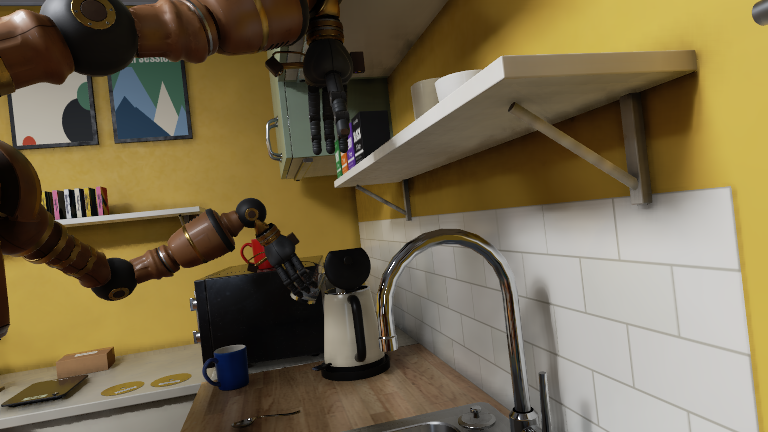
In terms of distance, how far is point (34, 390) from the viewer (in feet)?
4.964

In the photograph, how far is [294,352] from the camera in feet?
4.573

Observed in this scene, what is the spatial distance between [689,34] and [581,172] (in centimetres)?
21.1

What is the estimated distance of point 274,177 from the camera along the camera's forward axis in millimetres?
2113

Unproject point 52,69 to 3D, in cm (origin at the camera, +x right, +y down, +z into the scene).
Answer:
(-35.4, -15.6, 51.2)

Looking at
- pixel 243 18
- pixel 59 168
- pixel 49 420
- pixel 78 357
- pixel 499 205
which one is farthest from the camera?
pixel 59 168

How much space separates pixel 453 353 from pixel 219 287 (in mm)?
686

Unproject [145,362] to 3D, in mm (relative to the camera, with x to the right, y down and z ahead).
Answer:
(-887, 545, 1787)

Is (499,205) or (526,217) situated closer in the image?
(526,217)

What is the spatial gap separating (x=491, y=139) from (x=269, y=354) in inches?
37.73

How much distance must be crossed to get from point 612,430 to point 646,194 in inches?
12.53

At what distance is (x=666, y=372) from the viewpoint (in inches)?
20.53

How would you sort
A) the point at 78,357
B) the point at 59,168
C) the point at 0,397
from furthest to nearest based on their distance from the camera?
the point at 59,168, the point at 78,357, the point at 0,397

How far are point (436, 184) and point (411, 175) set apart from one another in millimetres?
134

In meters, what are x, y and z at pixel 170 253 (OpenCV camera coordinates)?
(-0.508, 0.089, 1.142)

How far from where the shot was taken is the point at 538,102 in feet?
1.678

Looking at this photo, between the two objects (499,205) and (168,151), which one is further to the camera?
(168,151)

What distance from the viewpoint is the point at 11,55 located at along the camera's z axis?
48.4 cm

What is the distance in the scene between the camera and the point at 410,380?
1.127 meters

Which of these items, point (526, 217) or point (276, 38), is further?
point (526, 217)

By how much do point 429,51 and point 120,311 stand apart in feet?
5.384

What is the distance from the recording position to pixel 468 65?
3.008 ft

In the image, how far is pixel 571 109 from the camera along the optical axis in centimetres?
57.4
